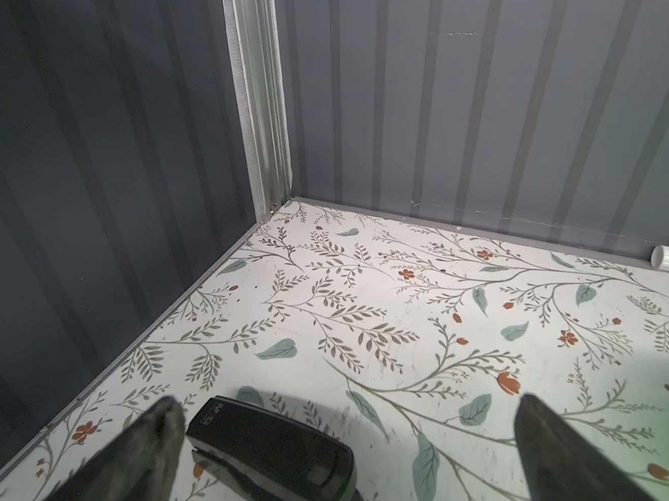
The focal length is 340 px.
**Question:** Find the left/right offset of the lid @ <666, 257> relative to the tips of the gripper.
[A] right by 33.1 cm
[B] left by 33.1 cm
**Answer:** A

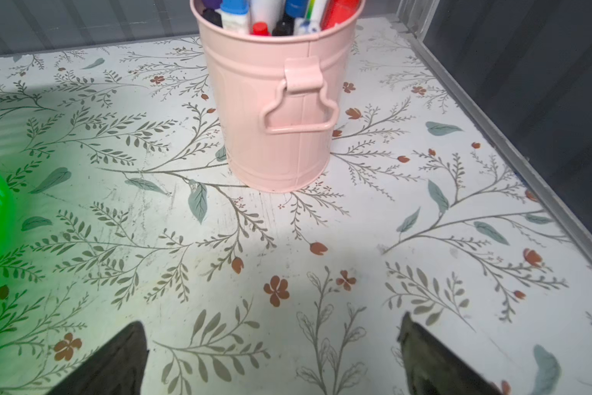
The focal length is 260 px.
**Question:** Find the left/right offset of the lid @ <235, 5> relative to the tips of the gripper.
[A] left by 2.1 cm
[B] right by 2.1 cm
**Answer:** A

